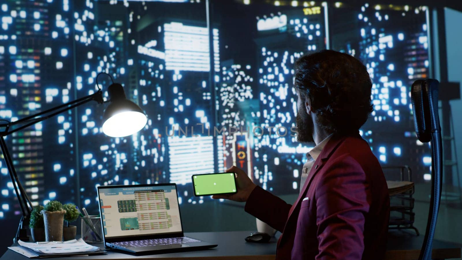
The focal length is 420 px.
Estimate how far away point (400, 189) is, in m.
1.849
